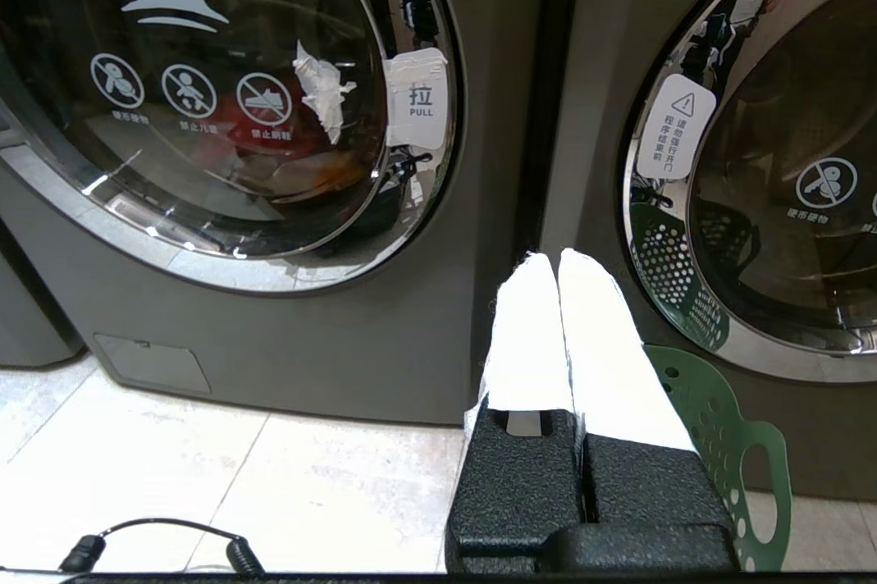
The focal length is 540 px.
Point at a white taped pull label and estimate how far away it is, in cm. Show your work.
Position in the image: (683, 105)
Edges: (656, 177), (693, 82)
Size in the image = sqrt((693 - 656)^2 + (177 - 82)^2) = 102 px
Physical size: about 9.3 cm
Depth = focal length * physical size / size in the image = 540 * 9.3 / 102 = 49.2 cm
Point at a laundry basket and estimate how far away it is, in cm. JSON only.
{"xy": [723, 433], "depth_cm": 64.2}
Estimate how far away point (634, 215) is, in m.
0.563
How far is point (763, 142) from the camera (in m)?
0.496
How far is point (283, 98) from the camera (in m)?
0.546
